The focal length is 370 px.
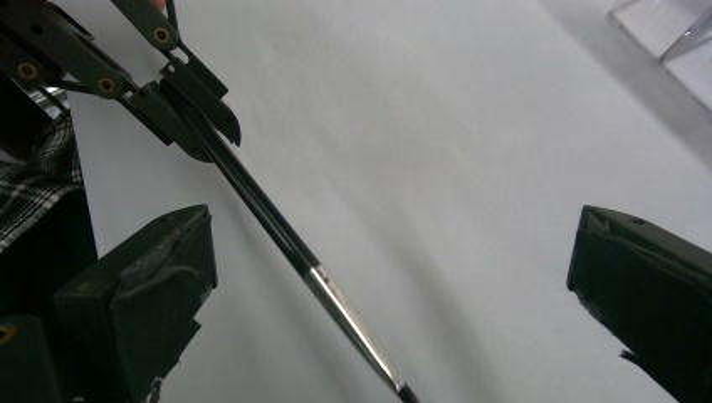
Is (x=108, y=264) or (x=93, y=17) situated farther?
(x=93, y=17)

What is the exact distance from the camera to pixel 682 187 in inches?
6.92

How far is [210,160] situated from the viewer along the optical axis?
0.501ft

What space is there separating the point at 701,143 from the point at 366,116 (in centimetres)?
17.0

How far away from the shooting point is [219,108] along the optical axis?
0.145 metres

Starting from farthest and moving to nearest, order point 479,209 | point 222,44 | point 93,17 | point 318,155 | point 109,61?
point 93,17 > point 222,44 > point 318,155 > point 479,209 > point 109,61

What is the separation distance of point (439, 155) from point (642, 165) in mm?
100

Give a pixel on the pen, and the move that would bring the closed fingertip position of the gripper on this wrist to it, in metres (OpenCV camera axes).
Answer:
(286,234), offset (-0.034, 0.006, 0.023)

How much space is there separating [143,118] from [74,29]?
0.034m

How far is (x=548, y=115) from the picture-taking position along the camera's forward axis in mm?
196

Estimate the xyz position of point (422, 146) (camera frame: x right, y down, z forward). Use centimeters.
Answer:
(3.6, -2.9, 19.8)

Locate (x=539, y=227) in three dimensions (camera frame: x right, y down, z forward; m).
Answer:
(0.090, 0.013, 0.177)

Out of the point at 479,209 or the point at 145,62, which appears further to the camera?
the point at 145,62

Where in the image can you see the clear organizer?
(670, 32)

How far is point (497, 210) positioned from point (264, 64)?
0.165 meters

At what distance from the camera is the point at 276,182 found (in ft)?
0.662

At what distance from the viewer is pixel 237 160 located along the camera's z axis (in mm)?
143

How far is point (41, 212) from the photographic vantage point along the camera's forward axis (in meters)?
0.241

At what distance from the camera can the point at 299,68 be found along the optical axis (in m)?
0.226
